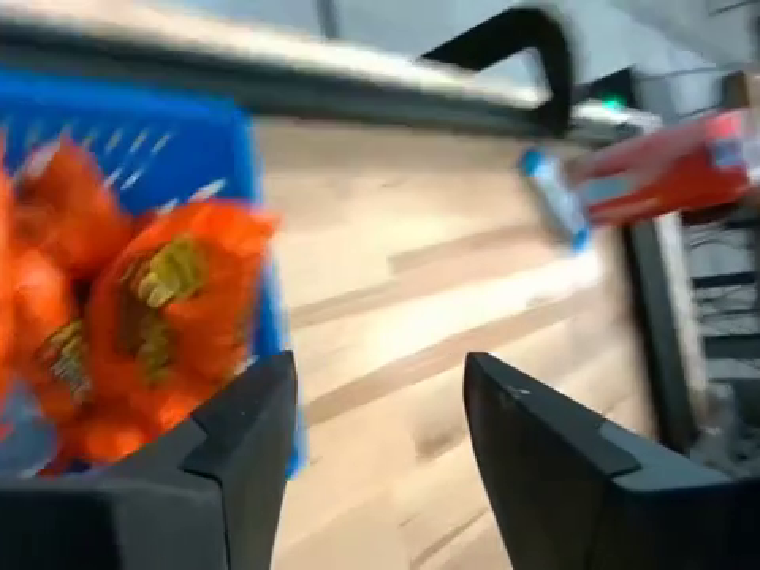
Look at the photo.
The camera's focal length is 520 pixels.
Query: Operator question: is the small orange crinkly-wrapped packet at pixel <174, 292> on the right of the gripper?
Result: no
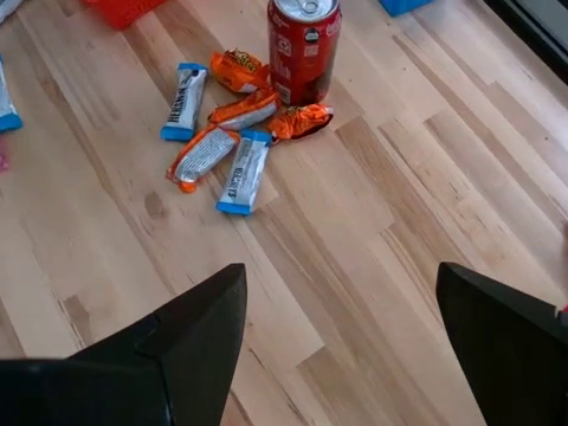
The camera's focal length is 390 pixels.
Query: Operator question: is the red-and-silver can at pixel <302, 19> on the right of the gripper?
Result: no
